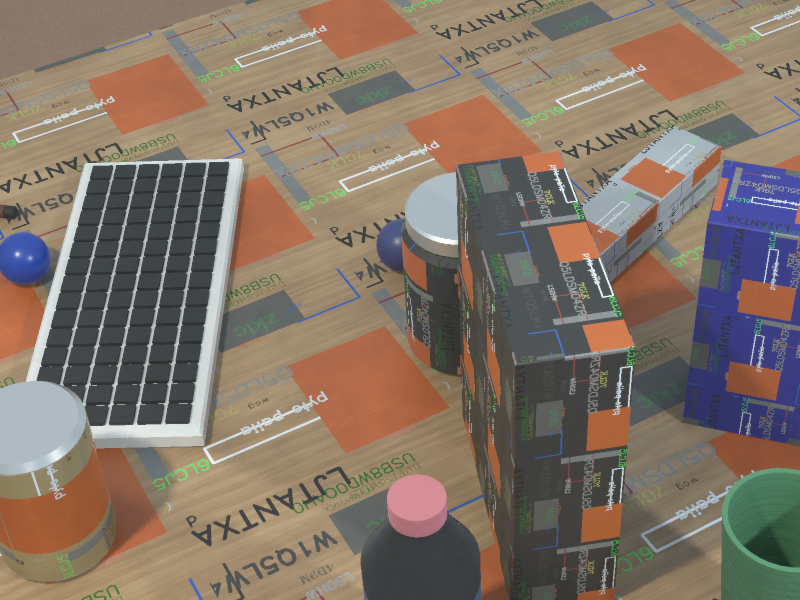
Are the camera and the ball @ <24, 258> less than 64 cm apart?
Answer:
No
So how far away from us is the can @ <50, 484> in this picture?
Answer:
85.7 cm
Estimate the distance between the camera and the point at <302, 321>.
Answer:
107.8 cm
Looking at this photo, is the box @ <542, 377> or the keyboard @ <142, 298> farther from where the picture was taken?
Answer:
The keyboard
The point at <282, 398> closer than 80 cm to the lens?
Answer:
No
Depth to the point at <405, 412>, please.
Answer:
100.8 cm
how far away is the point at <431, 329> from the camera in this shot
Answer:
100.3 cm
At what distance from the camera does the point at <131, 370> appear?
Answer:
102.6 cm
